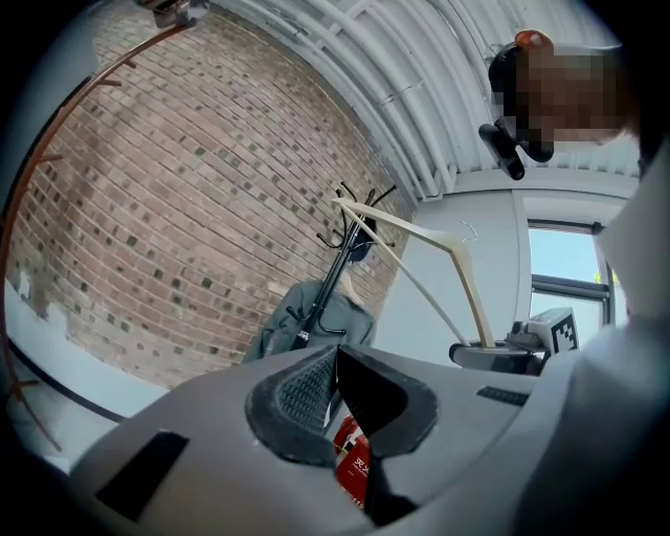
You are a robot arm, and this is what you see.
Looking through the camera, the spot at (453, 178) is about 1277 mm away.
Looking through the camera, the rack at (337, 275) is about 653 mm away.
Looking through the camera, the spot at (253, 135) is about 605 mm away.
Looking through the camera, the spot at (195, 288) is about 546 mm away.
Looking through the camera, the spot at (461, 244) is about 247 mm away.
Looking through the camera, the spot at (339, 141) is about 936 mm away.
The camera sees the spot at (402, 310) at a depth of 1356 mm.
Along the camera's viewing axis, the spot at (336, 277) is 651 mm out.
